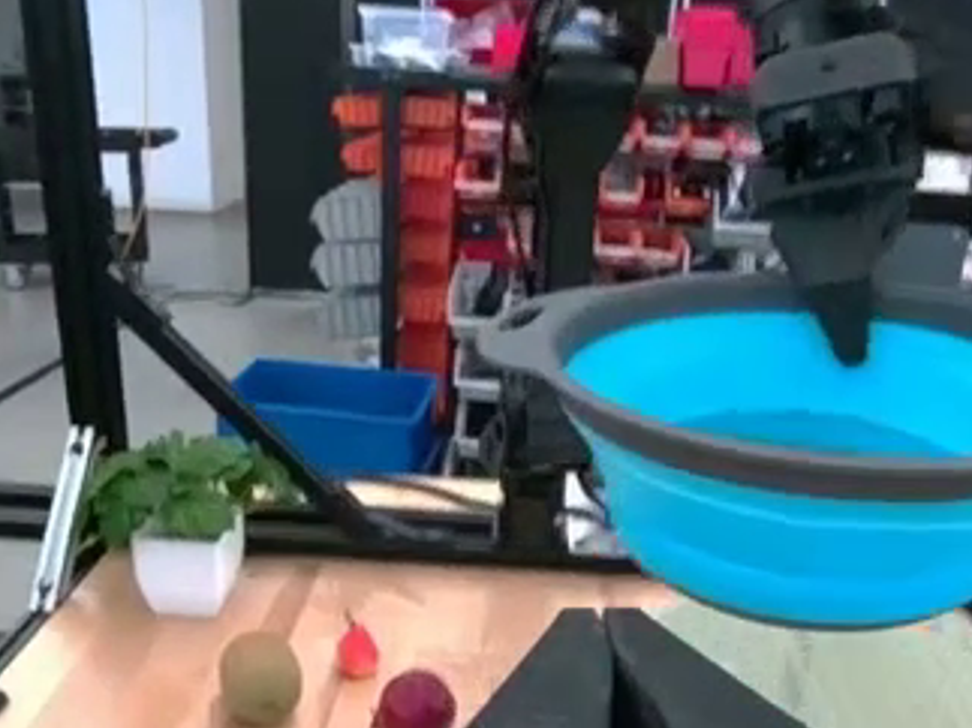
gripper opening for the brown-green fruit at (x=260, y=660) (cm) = 5
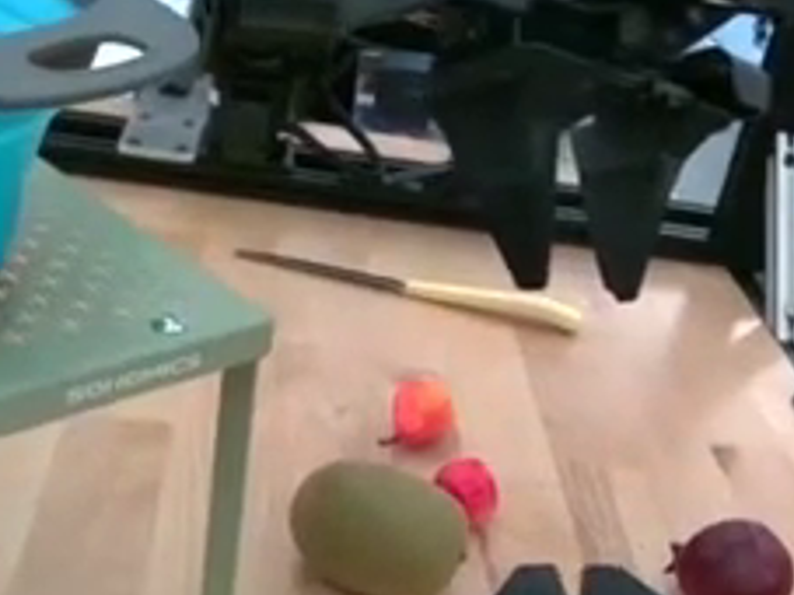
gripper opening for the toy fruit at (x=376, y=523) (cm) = 7
